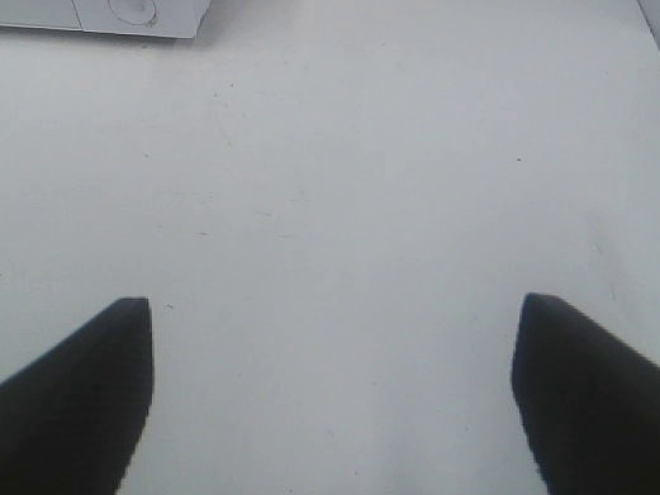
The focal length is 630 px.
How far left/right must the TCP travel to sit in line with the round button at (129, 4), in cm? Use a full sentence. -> Measured sideways from the fingers, the position of the round button at (129, 4) is 15.1 centimetres to the left.
